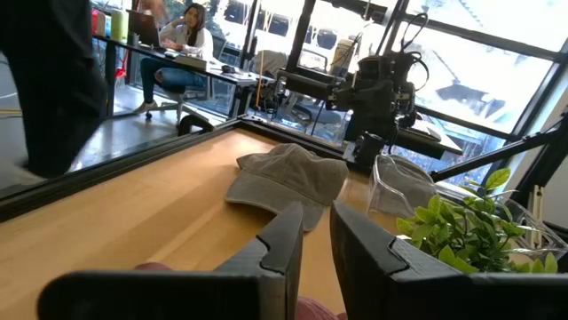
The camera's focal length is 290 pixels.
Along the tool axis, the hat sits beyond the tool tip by 34.4 centimeters.
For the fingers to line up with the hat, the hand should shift 1.1 centimeters left.
